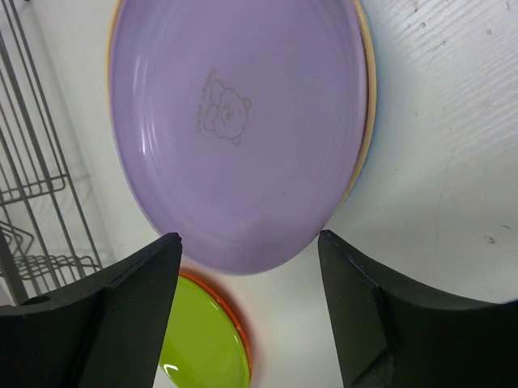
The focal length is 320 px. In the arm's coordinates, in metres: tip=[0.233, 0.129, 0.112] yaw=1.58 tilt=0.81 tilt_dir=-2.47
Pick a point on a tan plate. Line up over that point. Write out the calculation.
Tan plate: pixel (372, 97)
Going straight down, the gripper lands at: (307, 204)
Offset right in the image: about 0.037 m
Offset up in the image: about 0.063 m
Image right, in the arm's axes = (cos(yaw), sin(yaw)) = (cos(1.58), sin(1.58)) = (-0.009, 1.000)
Image up, in the arm's axes = (-sin(yaw), cos(yaw)) = (-1.000, -0.009)
Move = offset right * image right + offset up * image up = 0.037 * (-0.009, 1.000) + 0.063 * (-1.000, -0.009) = (-0.063, 0.036) m
Target = tip + move = (0.233, 0.129) + (-0.063, 0.036) = (0.170, 0.165) m
Distance to move = sqrt((-0.063)^2 + 0.036^2) = 0.073 m
Lined up to begin with (within 0.02 m)? 0.073 >= 0.02, so no
